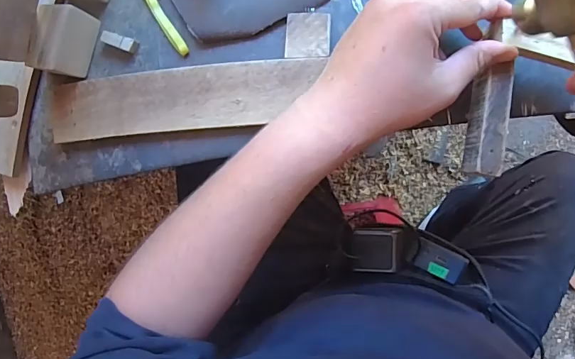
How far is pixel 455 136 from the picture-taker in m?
1.01

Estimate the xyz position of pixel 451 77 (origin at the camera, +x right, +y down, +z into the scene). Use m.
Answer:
(0.098, -0.064, 0.250)

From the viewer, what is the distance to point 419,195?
3.418 ft

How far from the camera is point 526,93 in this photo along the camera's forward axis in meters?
0.30

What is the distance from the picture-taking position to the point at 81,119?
1.072ft

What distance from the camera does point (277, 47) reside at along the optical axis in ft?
1.03

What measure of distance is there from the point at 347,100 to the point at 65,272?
1.04 metres

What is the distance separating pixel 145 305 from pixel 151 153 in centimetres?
11.4

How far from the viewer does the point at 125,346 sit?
0.27 m

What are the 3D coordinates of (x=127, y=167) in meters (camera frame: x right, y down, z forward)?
(-0.131, -0.011, 0.338)

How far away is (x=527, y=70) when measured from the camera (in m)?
0.30

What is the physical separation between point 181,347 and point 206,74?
7.64 inches

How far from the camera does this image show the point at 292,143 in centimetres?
26.1

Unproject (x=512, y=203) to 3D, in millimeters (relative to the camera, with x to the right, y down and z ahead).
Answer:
(324, 33, 573)

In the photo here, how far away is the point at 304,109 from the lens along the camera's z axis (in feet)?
0.87
